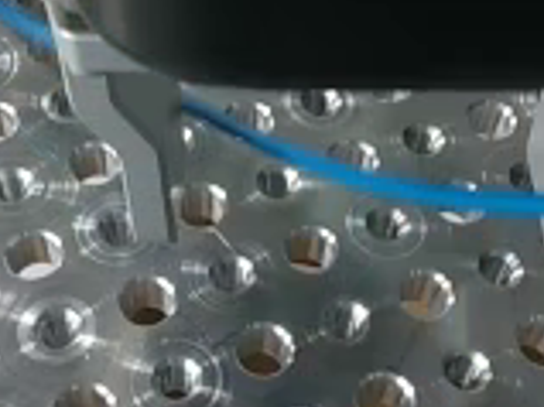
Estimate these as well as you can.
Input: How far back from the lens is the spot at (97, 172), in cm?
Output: Its depth is about 18.2 cm.
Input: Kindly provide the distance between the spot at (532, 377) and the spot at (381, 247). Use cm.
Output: Just about 3.2 cm.
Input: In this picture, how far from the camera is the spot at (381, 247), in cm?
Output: Depth: 17.3 cm.
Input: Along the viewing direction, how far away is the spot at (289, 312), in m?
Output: 0.166 m.
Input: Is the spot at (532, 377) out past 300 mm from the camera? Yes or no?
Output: no
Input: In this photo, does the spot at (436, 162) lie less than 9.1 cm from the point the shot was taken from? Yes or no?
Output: no
